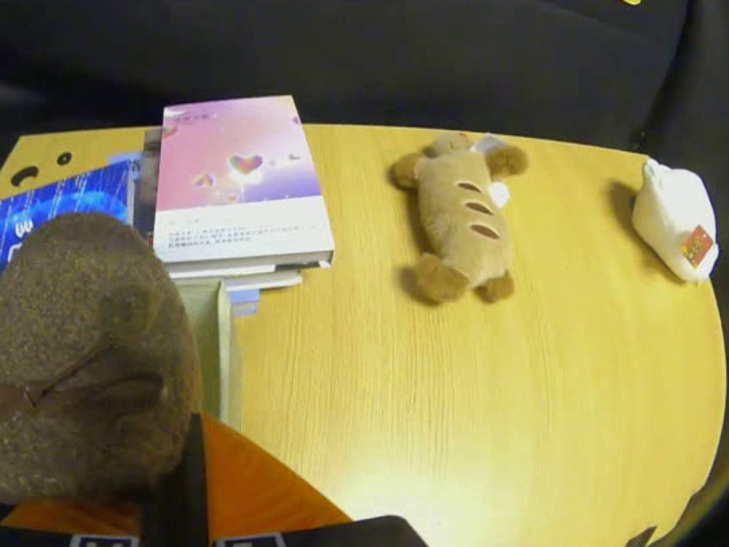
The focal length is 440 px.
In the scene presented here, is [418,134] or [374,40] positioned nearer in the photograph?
[374,40]

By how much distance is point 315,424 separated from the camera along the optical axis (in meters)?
0.380

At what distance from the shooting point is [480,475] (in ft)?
1.224

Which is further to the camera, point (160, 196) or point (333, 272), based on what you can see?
point (333, 272)

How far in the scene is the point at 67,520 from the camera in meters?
0.067

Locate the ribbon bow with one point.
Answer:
[36, 402]

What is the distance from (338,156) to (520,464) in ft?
1.564

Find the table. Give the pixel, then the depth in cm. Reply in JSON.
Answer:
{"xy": [519, 389], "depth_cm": 42.5}

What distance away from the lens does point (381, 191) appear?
545 millimetres

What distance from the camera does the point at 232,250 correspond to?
350mm

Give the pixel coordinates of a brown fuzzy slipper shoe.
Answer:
(83, 349)

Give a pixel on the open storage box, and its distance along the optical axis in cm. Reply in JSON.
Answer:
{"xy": [221, 342], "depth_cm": 23.4}

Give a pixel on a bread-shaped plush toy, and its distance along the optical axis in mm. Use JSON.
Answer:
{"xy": [462, 213], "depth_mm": 456}

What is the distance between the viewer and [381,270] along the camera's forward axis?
18.84 inches

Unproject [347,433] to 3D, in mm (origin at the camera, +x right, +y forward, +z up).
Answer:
(-4, 380, -164)

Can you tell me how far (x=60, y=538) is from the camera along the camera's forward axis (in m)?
0.054

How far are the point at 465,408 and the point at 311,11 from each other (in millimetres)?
551

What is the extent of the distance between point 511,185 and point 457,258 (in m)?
0.219

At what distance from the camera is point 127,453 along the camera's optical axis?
0.094 meters

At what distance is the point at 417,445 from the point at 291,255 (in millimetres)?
232

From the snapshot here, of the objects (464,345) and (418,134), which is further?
(418,134)

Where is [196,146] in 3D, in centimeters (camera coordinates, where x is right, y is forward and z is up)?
(-16.8, 41.5, 15.3)
